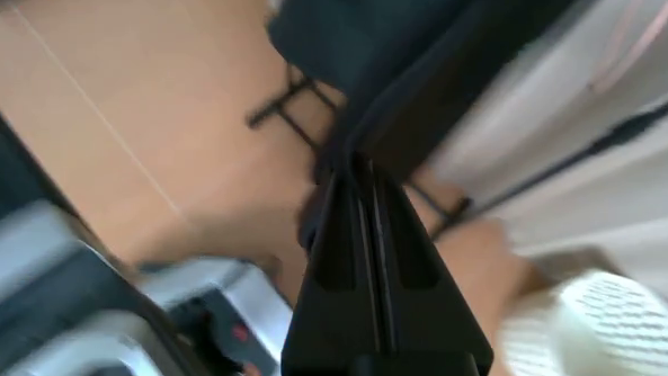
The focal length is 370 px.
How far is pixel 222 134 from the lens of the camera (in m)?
1.365

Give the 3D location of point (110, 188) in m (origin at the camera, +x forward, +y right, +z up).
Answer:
(1.260, -0.765, -0.002)

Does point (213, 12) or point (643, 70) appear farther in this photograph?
point (213, 12)

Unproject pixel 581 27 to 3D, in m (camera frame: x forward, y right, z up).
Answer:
(0.653, 0.443, 0.287)

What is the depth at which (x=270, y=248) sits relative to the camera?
4.116 ft

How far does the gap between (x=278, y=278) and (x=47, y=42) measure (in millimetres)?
1259

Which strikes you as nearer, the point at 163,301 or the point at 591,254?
the point at 163,301

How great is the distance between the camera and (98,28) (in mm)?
1444

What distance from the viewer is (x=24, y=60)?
4.477ft

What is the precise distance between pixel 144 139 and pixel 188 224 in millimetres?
364

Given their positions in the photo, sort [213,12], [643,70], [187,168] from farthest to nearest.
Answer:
1. [213,12]
2. [187,168]
3. [643,70]

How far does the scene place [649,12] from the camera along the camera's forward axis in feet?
1.983

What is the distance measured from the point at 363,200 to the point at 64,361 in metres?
0.370

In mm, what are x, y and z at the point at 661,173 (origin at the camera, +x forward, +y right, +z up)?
(766, 691, 30)

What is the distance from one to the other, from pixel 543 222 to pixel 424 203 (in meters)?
0.389

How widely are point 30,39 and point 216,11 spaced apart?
0.698 metres

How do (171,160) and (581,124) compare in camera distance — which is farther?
(171,160)

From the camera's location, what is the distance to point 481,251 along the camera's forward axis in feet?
4.330

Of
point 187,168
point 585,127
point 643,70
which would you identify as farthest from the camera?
point 187,168

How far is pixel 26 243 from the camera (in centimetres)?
35.2

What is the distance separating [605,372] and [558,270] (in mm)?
331

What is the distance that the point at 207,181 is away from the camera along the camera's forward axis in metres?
1.305

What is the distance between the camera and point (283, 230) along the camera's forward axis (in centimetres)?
127.7
